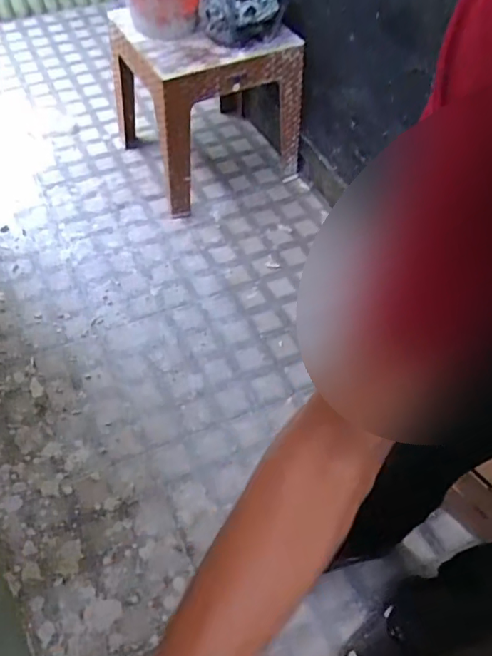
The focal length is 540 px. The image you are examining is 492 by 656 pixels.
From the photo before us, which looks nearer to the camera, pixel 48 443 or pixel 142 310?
pixel 48 443

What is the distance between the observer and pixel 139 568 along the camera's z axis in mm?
1089

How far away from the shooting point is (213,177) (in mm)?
1810

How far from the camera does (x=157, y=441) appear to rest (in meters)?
1.269

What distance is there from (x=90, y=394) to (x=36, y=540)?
1.212 ft

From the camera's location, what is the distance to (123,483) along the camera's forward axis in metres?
1.212

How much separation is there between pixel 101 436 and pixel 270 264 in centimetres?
71.7

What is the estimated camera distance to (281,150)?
1751 mm

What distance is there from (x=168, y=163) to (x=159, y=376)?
2.069ft

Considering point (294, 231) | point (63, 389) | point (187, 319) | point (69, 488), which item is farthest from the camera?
point (294, 231)

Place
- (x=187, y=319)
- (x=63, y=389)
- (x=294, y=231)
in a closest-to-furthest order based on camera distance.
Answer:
1. (x=63, y=389)
2. (x=187, y=319)
3. (x=294, y=231)

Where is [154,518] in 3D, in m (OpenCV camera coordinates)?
(-0.202, 0.419, 1.165)

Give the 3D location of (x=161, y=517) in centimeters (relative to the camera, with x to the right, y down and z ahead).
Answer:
(-18.6, 41.8, 116.7)

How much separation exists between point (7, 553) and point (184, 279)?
843 millimetres

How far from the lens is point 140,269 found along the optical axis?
1.590 metres

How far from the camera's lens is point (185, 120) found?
1.505 m

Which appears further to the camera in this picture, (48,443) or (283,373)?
(283,373)

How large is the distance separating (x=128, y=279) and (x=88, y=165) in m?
0.507

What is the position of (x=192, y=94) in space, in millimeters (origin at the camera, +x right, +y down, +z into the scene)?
(-139, -593, 1419)

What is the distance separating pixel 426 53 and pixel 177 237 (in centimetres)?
79.7

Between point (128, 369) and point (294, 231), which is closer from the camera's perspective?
point (128, 369)

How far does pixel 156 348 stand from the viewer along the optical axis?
1443mm

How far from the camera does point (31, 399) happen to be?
1.308m
